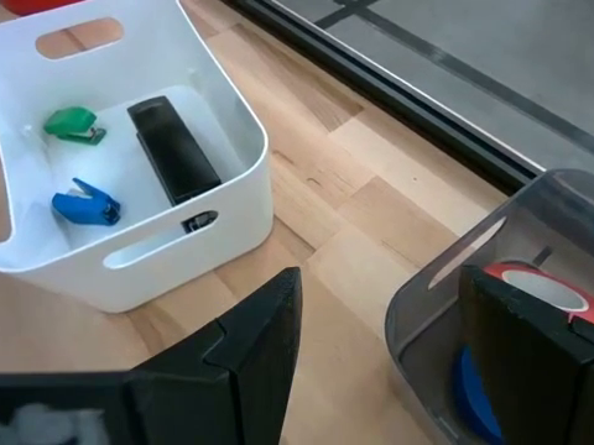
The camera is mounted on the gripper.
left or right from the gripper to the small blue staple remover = left
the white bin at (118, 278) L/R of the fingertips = left
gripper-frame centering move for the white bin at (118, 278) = 129 mm to the left, then 43 mm down
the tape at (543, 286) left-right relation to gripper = right
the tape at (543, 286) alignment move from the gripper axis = 91 mm to the right, then 49 mm down
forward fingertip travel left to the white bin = 85 mm
